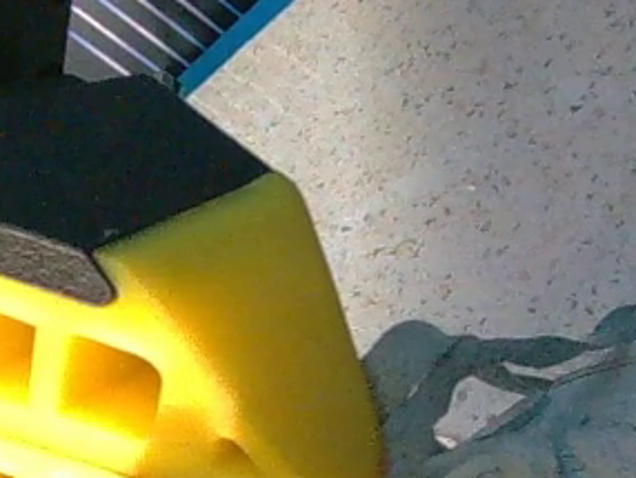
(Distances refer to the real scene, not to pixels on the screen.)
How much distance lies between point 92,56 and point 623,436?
0.561m

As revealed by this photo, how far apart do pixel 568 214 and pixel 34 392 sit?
0.667 ft

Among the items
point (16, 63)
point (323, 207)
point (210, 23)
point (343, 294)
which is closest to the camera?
point (16, 63)

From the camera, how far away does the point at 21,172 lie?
0.088 metres

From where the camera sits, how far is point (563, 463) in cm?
10.8

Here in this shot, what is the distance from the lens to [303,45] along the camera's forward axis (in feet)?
1.517

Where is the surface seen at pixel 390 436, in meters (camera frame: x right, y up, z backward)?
(0.009, -0.025, -0.111)

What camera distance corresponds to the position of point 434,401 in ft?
0.385

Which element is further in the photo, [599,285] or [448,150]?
[448,150]

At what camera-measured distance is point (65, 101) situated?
4.15 inches

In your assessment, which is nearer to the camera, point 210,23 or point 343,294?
point 343,294

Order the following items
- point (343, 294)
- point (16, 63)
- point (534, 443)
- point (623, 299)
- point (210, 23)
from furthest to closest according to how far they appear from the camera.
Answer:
point (210, 23) → point (343, 294) → point (623, 299) → point (16, 63) → point (534, 443)

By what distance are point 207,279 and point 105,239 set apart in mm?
11

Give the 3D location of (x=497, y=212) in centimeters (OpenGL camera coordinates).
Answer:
(5.6, 0.8, -28.5)

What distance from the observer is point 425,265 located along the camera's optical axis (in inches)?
11.65

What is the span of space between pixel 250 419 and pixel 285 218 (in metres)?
0.024

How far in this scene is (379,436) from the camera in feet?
0.344

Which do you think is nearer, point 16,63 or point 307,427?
point 307,427

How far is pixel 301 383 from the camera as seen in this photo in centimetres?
9.2

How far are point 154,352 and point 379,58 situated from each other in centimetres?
32.7

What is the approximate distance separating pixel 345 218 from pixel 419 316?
0.240 feet

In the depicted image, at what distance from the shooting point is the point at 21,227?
79mm

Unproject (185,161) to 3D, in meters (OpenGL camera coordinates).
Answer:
(-0.015, 0.009, -0.100)
